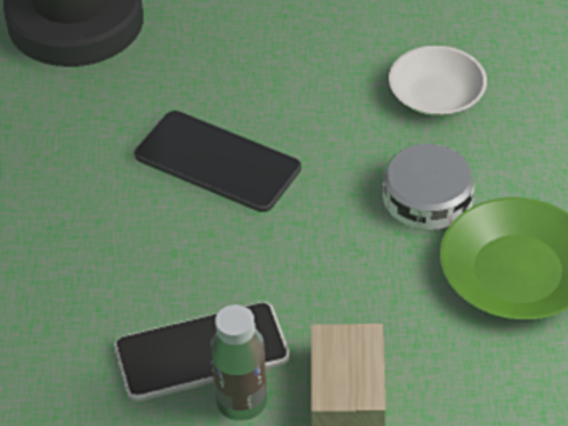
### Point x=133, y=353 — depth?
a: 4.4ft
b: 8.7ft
a

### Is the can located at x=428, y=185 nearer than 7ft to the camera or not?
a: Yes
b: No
a

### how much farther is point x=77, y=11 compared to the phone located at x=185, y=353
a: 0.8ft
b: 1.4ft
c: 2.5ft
a

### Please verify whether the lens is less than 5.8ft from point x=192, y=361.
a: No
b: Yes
b

